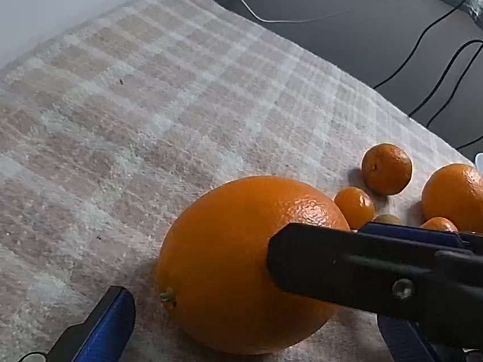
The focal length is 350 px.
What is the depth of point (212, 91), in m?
0.239
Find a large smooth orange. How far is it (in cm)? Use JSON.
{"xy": [214, 284], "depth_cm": 10.0}
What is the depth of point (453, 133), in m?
0.543
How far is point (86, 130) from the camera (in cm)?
16.5
